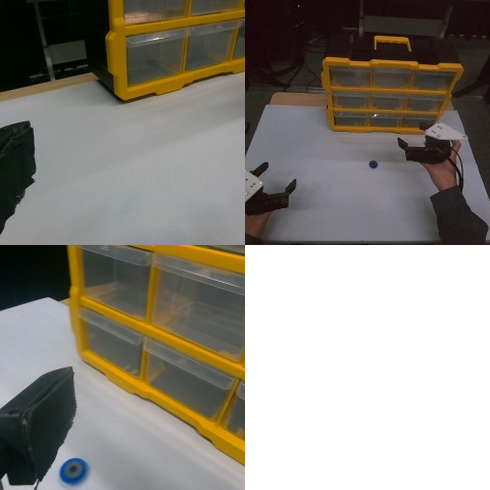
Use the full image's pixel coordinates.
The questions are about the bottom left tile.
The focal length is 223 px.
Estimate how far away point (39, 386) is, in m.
0.08
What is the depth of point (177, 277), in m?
0.22
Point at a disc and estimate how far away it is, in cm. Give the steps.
Pixel: (73, 471)
Endpoints: (59, 471), (87, 471)
Apparent span = 87 - 59 = 28 px
True span ≈ 3.0 cm
Depth = focal length × true span / apparent span = 223 × 3.0 / 28 = 23.9 cm
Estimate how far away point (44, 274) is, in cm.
66.2
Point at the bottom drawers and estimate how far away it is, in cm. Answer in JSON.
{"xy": [187, 380], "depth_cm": 27.8}
